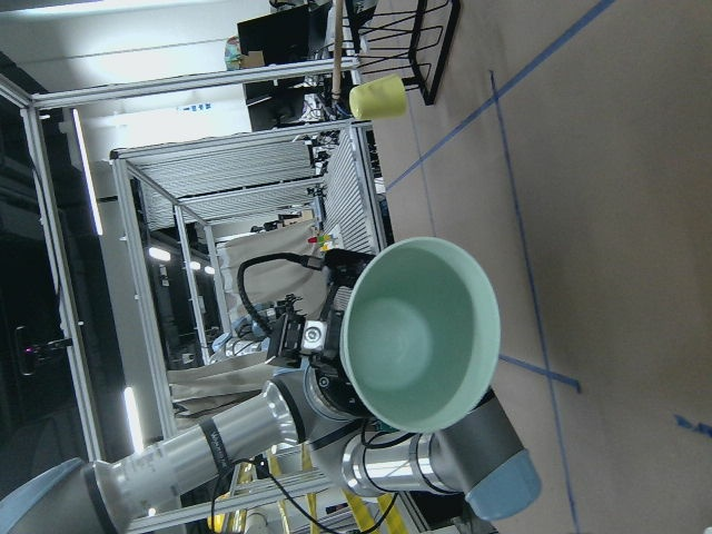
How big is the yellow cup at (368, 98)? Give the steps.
Real span ~ 9.9 cm
Endpoints: (349, 102), (405, 93)
Span in the image = sqrt((405 - 349)**2 + (102 - 93)**2) = 57 px
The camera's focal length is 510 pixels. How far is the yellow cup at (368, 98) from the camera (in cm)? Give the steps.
Depth = focal length * real span / span in the image = 510 * 9.9 / 57 = 88.6 cm
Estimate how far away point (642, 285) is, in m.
0.500
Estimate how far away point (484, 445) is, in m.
0.491
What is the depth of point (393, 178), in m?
1.390
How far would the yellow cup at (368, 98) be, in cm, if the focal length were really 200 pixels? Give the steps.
Depth = focal length * real span / span in the image = 200 * 9.9 / 57 = 34.7 cm
